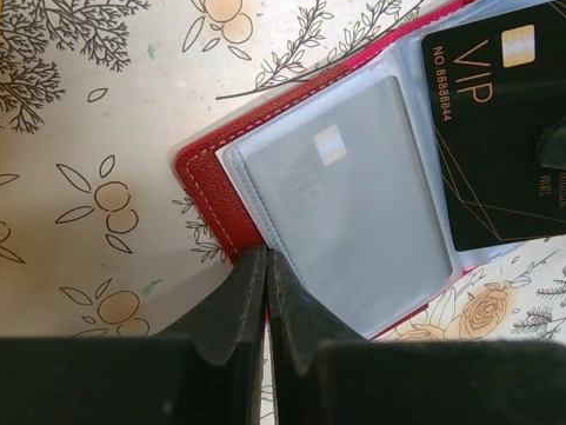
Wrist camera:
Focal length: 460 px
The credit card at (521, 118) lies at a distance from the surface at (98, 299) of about 14.4 centimeters.
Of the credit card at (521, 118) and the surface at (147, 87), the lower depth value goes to the surface at (147, 87).
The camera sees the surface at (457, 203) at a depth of 16.7 centimeters.
